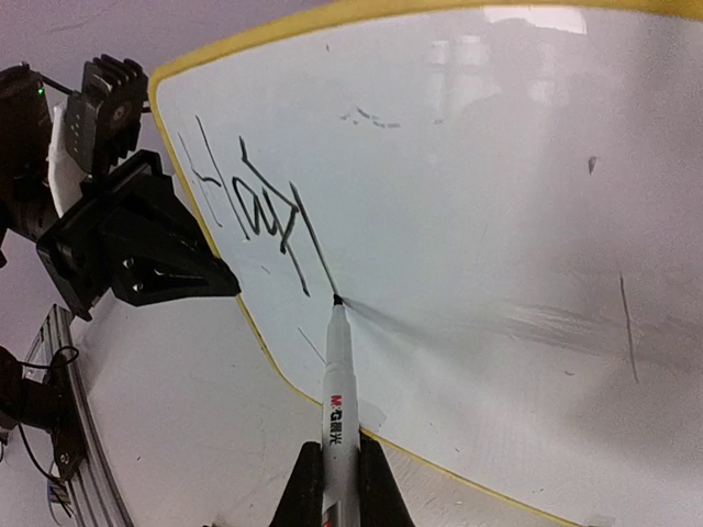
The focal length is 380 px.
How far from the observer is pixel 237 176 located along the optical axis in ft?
0.43

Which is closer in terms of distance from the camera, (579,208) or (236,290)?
(579,208)

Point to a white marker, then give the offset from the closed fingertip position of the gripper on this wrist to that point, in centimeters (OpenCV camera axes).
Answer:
(338, 385), offset (-0.4, -1.5, 1.6)

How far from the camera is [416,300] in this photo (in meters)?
0.11

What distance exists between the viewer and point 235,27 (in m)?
0.52

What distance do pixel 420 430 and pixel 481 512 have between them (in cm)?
7.6

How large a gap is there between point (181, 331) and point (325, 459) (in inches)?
12.71

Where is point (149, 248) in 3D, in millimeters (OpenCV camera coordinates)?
(-99, -8, 178)

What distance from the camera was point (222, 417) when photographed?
0.29 metres

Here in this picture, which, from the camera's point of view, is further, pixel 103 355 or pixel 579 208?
pixel 103 355

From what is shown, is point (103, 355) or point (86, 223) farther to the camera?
point (103, 355)

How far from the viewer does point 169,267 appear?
0.20 metres

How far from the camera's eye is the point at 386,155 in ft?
0.28

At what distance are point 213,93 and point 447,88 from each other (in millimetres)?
80

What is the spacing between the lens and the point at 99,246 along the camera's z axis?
0.18m

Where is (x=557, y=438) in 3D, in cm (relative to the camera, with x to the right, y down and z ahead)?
(7.6, 6.2, 10.9)

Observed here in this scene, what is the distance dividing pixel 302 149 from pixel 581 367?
0.10m

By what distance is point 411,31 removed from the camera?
6.3 cm
